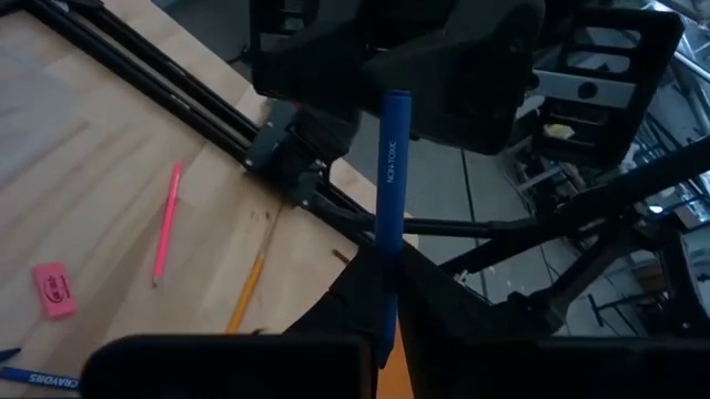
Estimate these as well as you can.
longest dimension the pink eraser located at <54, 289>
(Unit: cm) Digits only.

5.0

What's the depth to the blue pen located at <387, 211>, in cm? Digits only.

9.7

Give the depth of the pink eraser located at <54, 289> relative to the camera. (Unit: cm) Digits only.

31.1

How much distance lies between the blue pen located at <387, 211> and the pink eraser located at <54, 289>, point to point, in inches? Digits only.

13.9

